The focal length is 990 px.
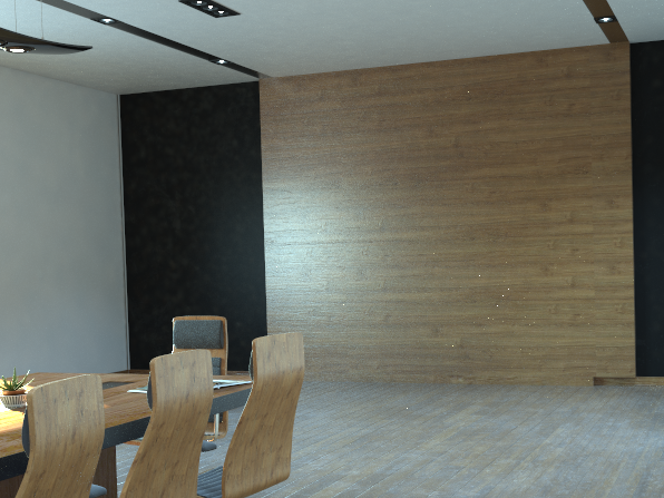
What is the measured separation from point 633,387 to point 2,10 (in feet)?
23.8

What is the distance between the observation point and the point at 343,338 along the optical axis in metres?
11.8

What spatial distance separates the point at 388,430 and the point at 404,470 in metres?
1.62

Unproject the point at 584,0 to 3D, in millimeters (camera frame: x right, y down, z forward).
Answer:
(2260, -2219, 8857)

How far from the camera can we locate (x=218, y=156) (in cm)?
1262

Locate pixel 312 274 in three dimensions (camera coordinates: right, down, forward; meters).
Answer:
(-0.23, 0.31, 12.00)

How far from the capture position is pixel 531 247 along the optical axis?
1095 cm

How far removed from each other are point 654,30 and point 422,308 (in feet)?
12.9

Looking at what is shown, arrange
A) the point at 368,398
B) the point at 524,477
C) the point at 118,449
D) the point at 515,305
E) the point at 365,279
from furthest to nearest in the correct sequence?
the point at 365,279
the point at 515,305
the point at 368,398
the point at 118,449
the point at 524,477

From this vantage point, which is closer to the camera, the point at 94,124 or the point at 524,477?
the point at 524,477

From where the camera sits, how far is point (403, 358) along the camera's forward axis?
11.5 m

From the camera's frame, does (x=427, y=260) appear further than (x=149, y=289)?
No

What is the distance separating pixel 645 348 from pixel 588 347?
605 millimetres

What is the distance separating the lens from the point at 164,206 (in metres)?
12.9

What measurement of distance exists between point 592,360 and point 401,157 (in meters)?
3.19

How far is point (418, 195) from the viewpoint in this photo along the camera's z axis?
37.7ft

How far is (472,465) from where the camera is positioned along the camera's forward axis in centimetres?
679

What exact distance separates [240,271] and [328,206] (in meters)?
1.48

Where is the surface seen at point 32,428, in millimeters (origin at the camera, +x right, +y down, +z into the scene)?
(-823, 495, 2738)

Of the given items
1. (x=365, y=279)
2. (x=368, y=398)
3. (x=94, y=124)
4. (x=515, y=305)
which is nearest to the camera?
(x=368, y=398)

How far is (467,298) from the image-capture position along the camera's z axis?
11246 millimetres

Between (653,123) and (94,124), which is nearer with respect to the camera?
(653,123)

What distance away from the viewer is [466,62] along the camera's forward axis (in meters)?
11.3
